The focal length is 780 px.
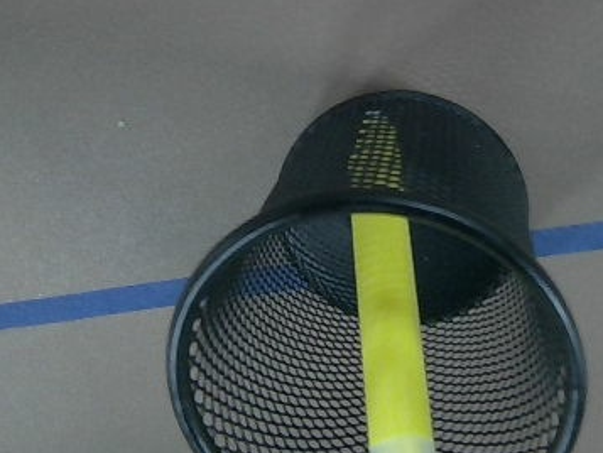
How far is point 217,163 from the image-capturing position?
0.260m

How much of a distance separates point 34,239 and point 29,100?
0.163 ft

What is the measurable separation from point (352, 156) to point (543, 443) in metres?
0.084

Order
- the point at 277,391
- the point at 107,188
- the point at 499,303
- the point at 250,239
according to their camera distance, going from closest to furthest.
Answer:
the point at 250,239 → the point at 277,391 → the point at 499,303 → the point at 107,188

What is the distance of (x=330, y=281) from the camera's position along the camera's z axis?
268 millimetres

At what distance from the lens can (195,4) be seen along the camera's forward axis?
24.1cm

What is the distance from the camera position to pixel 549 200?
24.6cm

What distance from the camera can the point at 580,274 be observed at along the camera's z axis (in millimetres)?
254

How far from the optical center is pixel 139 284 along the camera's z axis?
283mm

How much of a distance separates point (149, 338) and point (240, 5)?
12.5cm

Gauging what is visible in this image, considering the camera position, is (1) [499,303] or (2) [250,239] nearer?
(2) [250,239]

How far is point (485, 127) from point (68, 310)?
16.1 cm

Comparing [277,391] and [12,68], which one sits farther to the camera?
[12,68]

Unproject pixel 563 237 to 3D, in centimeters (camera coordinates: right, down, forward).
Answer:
(8.5, 0.4, 25.0)

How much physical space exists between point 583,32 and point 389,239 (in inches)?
3.36

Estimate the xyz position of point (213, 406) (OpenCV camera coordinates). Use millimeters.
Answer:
(-21, 44, 198)

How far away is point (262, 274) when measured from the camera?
0.809 feet

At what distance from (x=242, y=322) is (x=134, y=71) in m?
0.090

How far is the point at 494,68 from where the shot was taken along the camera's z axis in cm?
23.2

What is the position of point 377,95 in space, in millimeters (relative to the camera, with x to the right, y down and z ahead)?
(23, -41, 240)

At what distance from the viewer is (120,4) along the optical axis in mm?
245

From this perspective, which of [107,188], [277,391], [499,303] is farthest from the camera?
[107,188]

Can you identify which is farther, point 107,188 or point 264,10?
point 107,188
